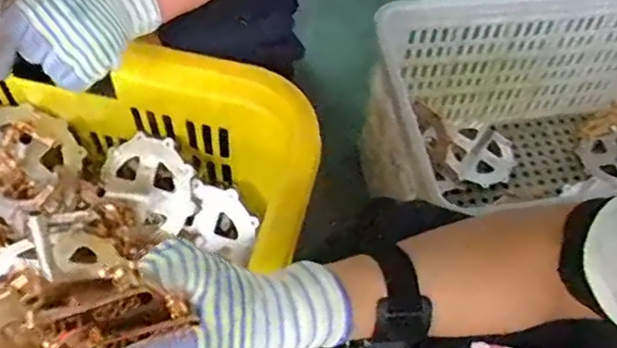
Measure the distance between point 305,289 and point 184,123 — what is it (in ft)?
1.197

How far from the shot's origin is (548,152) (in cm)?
100.9

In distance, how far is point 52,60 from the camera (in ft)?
1.702

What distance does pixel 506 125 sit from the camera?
105.1cm

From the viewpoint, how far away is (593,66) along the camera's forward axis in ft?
3.171

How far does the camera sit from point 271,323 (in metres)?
0.352

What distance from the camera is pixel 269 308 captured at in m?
0.353

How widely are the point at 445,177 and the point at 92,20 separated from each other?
602 millimetres

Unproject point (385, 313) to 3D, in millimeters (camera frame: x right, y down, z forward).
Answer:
(47, 85, 381)

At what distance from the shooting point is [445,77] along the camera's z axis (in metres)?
0.944

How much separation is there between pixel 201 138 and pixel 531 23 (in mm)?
492

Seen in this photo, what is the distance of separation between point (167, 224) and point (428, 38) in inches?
17.86

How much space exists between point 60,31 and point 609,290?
443 mm

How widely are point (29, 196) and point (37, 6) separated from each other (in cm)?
25.3

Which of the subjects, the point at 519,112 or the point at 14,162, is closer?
the point at 14,162

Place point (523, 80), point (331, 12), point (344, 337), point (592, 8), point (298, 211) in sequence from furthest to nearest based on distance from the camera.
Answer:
point (331, 12), point (523, 80), point (592, 8), point (298, 211), point (344, 337)

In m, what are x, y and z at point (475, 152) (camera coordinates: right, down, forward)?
(0.265, -0.034, 0.989)

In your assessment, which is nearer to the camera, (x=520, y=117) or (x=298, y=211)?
(x=298, y=211)

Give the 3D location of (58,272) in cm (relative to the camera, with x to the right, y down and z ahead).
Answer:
(-24.0, 9.5, 60.3)

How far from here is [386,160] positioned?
0.865 m

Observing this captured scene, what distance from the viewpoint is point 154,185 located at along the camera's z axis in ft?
2.276

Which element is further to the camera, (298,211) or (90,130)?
(90,130)

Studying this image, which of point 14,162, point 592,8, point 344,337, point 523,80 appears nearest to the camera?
point 344,337
